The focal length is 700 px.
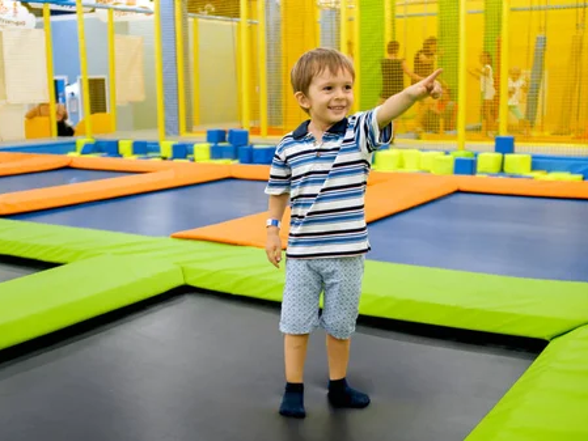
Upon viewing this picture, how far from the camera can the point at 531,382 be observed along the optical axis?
177 centimetres

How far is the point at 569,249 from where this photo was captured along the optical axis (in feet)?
11.0

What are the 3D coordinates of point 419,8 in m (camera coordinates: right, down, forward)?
(1.55, -2.61, 8.62)

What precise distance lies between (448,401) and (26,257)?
7.49 ft

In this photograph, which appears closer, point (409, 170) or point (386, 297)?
point (386, 297)

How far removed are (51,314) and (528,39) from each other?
20.6 ft

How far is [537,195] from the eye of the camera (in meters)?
4.96

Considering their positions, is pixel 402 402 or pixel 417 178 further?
pixel 417 178

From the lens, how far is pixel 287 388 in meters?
1.77

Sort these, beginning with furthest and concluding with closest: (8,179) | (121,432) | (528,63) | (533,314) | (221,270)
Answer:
(528,63), (8,179), (221,270), (533,314), (121,432)

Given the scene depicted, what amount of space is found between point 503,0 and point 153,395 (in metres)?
5.66

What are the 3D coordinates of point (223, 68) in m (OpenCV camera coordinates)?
(-1.06, -2.27, 10.38)

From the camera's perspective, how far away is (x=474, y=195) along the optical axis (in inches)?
201

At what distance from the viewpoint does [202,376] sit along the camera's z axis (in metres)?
2.01

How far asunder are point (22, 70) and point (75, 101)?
3.42m

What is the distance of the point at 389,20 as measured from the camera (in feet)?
24.3

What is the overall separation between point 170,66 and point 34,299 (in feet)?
21.8

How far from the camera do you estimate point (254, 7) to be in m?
8.61

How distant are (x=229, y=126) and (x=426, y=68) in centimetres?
404

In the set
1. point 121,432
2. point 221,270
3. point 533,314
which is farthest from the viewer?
point 221,270

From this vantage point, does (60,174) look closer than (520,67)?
Yes

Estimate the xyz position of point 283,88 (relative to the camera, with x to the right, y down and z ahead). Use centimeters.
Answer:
(-12, -152, 798)

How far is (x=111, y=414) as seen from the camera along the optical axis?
176cm
